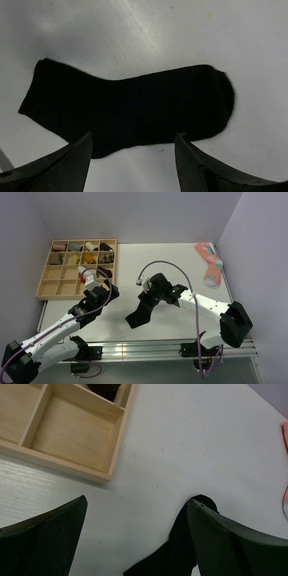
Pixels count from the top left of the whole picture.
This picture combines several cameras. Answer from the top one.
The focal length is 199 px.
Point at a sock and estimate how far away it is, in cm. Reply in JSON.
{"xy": [125, 114], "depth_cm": 24.2}
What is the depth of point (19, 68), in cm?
24.2
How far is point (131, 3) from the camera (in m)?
0.225
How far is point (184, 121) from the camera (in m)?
0.238
